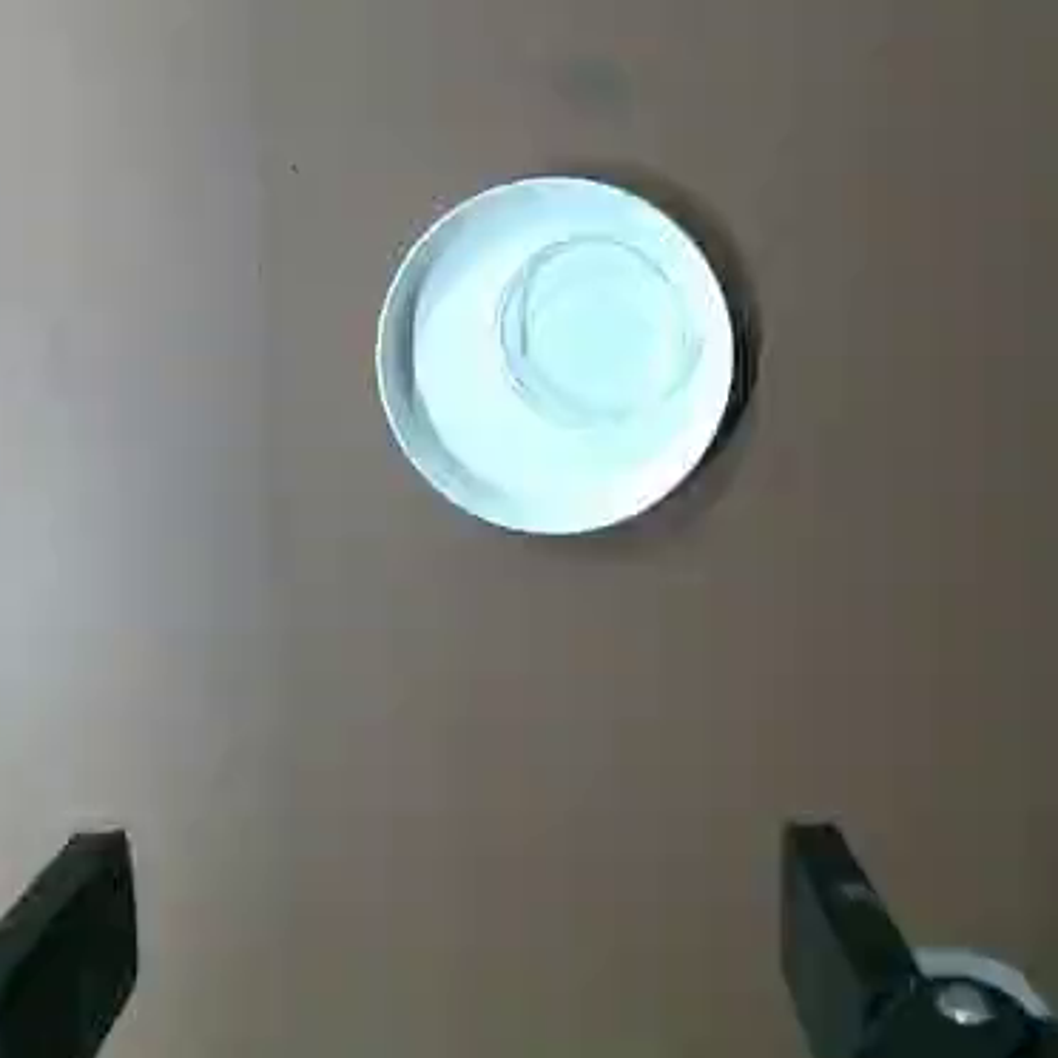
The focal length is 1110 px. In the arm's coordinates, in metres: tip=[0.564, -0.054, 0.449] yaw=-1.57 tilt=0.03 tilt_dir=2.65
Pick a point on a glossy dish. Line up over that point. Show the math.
Glossy dish: pixel (556, 356)
Going straight down, the gripper lands at: (525, 436)
Error right in the image: about 0.017 m
Error up in the image: about 0.042 m
Image right, in the arm's axes = (cos(yaw), sin(yaw)) = (cos(-1.57), sin(-1.57)) = (0.001, -1.000)
Image up, in the arm's axes = (-sin(yaw), cos(yaw)) = (1.000, 0.001)
Move = error right * image right + error up * image up = 0.017 * (0.001, -1.000) + 0.042 * (1.000, 0.001) = (0.042, -0.017) m
New position = tip + move = (0.564, -0.054) + (0.042, -0.017) = (0.606, -0.071) m
Distance to move = sqrt(0.042^2 + (-0.017)^2) = 0.045 m
Lined up already (within 0.02 m)? 0.045 >= 0.02, so no
